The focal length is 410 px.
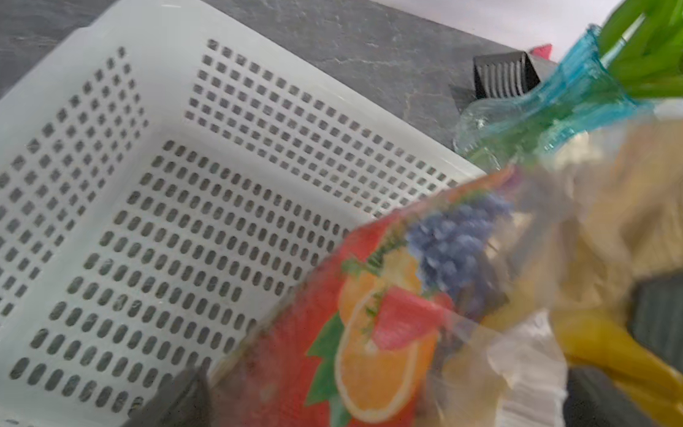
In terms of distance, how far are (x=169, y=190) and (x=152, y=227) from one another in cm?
3.1

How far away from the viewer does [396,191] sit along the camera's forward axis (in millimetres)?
354

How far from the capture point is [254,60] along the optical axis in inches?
10.44

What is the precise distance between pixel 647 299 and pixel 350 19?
465mm

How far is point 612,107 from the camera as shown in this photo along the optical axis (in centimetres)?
32.2

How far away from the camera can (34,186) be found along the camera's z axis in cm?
22.7

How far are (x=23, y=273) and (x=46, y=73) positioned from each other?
113mm

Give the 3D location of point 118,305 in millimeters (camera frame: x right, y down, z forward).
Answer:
(-145, 55, 301)

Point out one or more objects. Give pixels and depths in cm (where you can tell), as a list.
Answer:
- red-gold fruit bag [362, 365]
- perforated basket [169, 248]: 31.8 cm

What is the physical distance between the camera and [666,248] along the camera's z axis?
0.315 ft

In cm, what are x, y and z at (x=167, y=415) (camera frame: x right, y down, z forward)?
(-3.4, 3.7, 9.2)

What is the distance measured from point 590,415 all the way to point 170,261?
28.9 centimetres

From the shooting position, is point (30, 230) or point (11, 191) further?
point (30, 230)

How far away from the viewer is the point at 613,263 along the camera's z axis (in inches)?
3.98

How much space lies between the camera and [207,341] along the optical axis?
31.3 cm

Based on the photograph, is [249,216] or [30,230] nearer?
[30,230]

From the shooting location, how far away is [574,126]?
0.363 m

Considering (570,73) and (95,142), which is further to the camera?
(570,73)
